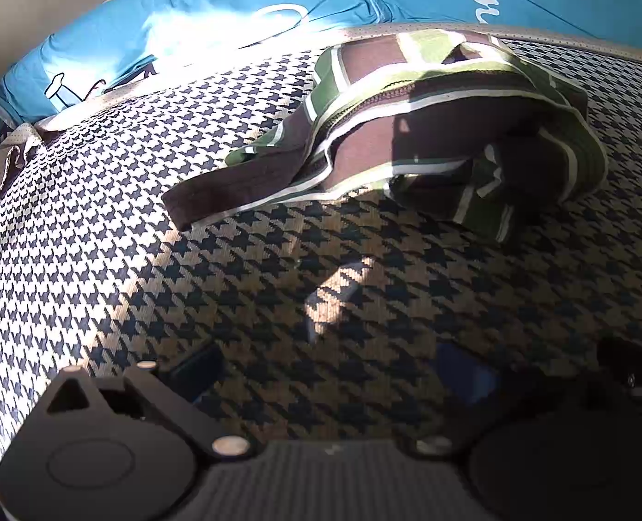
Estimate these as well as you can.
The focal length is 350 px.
Of the two, the spot at pixel [387, 235] and the spot at pixel [51, 260], which is closest to the camera? the spot at pixel [387, 235]
How do the spot at pixel [425, 205] and the spot at pixel [446, 305] compare, which is closer to the camera? the spot at pixel [446, 305]
Please compare the spot at pixel [244, 71] and the spot at pixel [322, 495] and say which is nearer to the camera. the spot at pixel [322, 495]
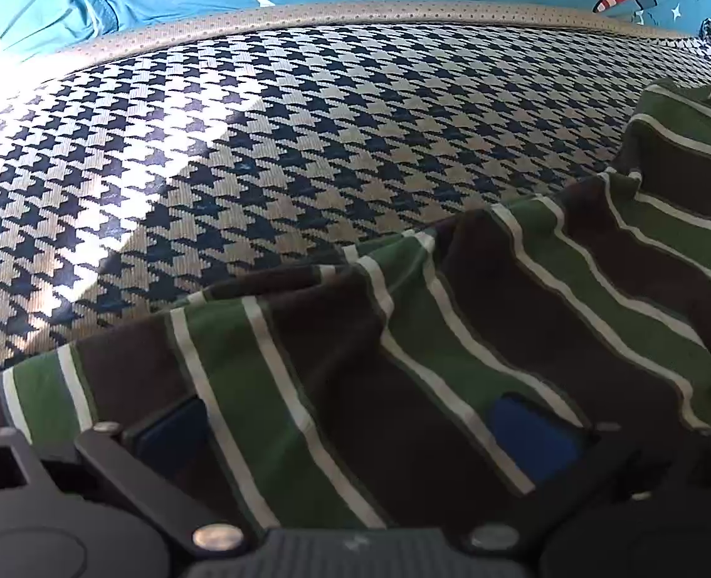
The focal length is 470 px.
Of the two, the spot at pixel [29, 81] and the spot at pixel [562, 376], which is closest to the camera? the spot at pixel [562, 376]
How do the spot at pixel [31, 174] and the spot at pixel [335, 501] compare, which is closer to the camera? the spot at pixel [335, 501]
Please compare the spot at pixel [535, 260] and the spot at pixel [55, 5] and say which is nearer to the camera. the spot at pixel [535, 260]
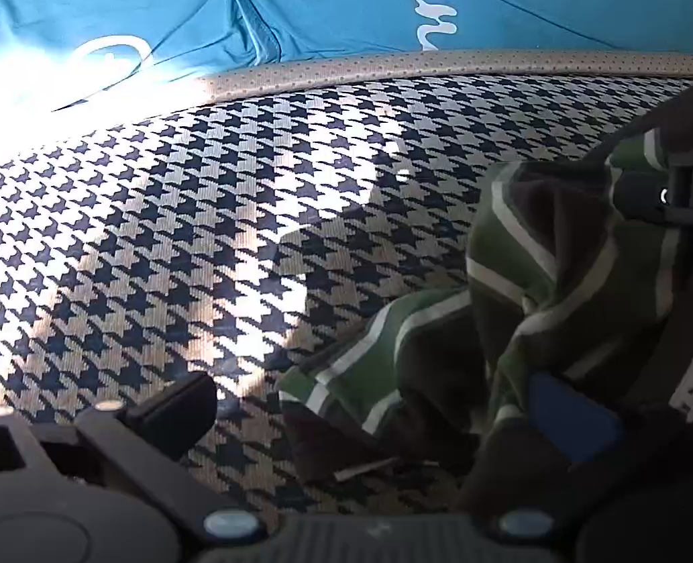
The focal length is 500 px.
Of the two, the spot at pixel [180, 174] and the spot at pixel [218, 269], which is closest to the camera? the spot at pixel [218, 269]
How do the spot at pixel [104, 345] and the spot at pixel [426, 137] compare, which is closer to the camera? the spot at pixel [104, 345]
Please compare the spot at pixel [141, 158] and the spot at pixel [405, 219] and say which is nearer to the camera. the spot at pixel [405, 219]
